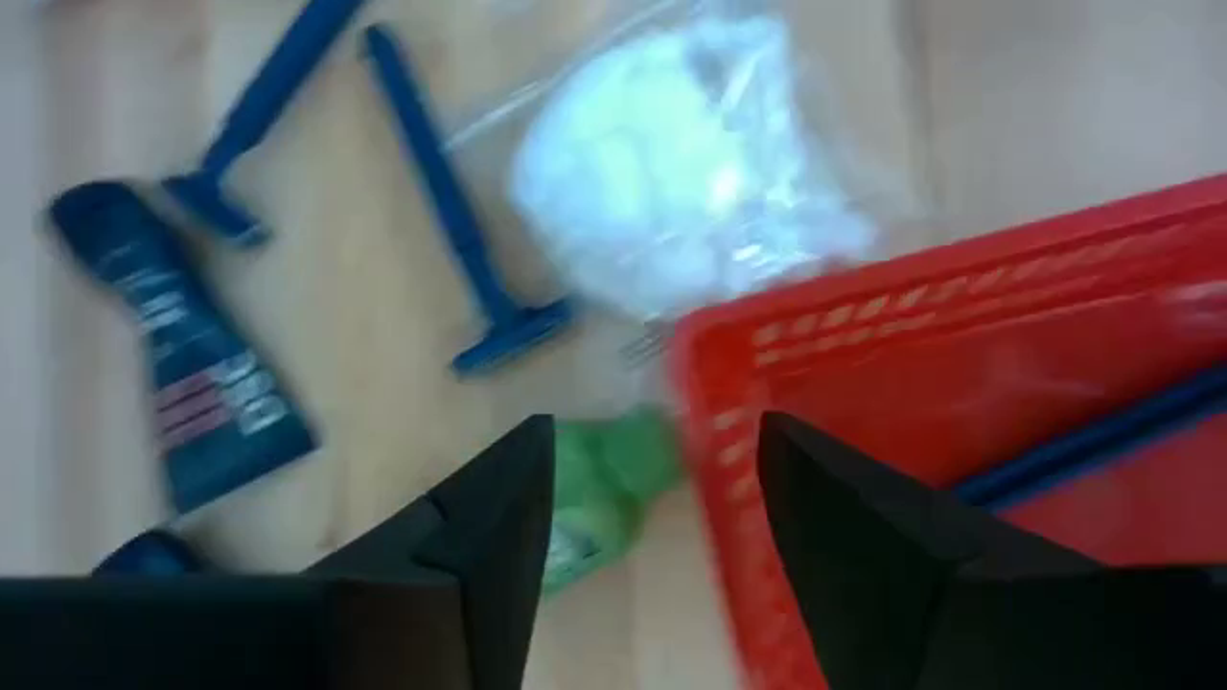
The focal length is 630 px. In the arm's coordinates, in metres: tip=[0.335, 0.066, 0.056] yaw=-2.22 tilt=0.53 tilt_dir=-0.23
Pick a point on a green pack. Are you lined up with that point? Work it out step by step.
Green pack: pixel (597, 487)
Spot straight below the gripper: (698, 440)
Gap right in the picture: about -0.025 m
Gap up in the picture: about -0.012 m
Picture right, in the arm's axes = (cos(yaw), sin(yaw)) = (cos(-2.22), sin(-2.22)) = (-0.605, -0.797)
Picture up, in the arm's axes = (-sin(yaw), cos(yaw)) = (0.797, -0.605)
Move = gap right * picture right + gap up * picture up = -0.025 * (-0.605, -0.797) + (-0.012) * (0.797, -0.605) = (0.006, 0.027) m
Goal = tip + move = (0.335, 0.066) + (0.006, 0.027) = (0.341, 0.093) m
Distance to move = sqrt(0.006^2 + 0.027^2) = 0.028 m
Lined up (within 0.02 m)? 0.028 >= 0.02, so no
